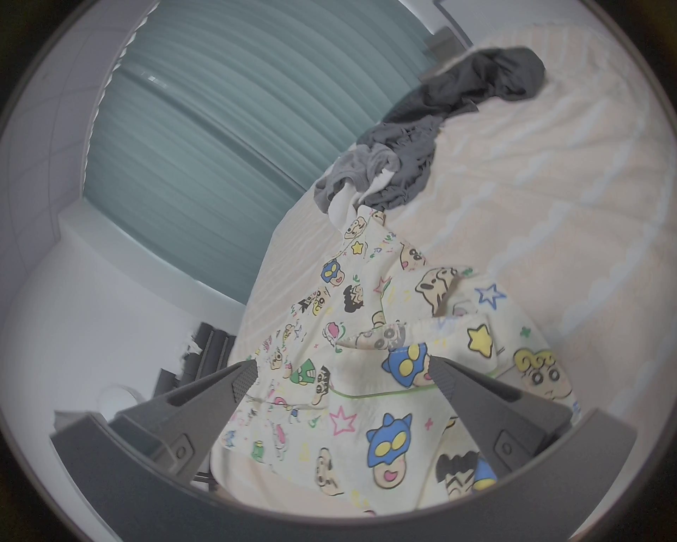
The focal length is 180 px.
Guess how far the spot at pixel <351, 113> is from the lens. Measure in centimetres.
106.4 cm
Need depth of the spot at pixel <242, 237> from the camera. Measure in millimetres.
1679 mm
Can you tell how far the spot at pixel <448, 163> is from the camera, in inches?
9.5 in
